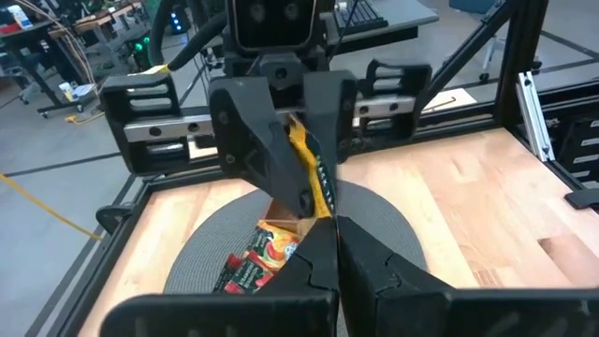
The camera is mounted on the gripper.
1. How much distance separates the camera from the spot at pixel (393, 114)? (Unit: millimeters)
194 mm
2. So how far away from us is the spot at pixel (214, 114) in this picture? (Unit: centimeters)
15.0 cm
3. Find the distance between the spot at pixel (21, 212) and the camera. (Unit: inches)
88.6 in
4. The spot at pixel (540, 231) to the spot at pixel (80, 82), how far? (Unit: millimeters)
4800 mm
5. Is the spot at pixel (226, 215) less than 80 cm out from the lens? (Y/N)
Y
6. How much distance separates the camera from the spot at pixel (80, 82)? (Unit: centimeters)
382.5 cm
